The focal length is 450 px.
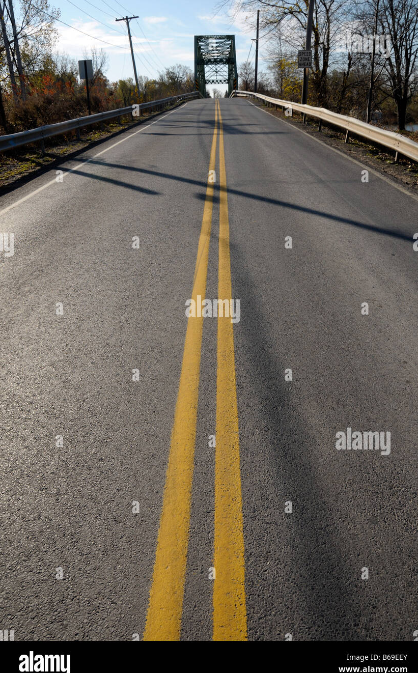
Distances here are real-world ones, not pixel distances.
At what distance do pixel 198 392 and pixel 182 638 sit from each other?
5.42 feet

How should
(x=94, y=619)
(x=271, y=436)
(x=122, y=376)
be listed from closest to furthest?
(x=94, y=619) < (x=271, y=436) < (x=122, y=376)

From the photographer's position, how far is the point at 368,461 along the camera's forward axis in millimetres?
2718

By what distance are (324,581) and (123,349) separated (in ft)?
7.79

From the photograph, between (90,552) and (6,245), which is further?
(6,245)

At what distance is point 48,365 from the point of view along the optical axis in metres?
3.66

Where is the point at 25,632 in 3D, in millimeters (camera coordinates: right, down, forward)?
(-770, 1242, 1918)

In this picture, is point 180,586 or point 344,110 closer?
point 180,586

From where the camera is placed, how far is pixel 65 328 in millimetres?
4184

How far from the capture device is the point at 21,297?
4.76 meters

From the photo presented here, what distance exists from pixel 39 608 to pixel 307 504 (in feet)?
4.50

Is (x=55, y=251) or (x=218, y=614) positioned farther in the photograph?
(x=55, y=251)

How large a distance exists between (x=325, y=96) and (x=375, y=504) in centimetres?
2943

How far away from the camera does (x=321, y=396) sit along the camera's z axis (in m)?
3.24

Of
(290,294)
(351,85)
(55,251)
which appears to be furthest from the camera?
(351,85)

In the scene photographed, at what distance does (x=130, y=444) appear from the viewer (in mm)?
2846

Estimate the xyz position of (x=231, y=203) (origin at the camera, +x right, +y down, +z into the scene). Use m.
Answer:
(0.40, -2.35, 7.95)

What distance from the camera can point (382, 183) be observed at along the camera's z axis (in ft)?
30.4

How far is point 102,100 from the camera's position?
24.5 metres

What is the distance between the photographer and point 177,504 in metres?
2.45

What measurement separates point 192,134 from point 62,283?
13.5 meters

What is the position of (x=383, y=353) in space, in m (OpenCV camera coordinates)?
(1.45, 0.14, 3.76)

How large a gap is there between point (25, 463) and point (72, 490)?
405 millimetres
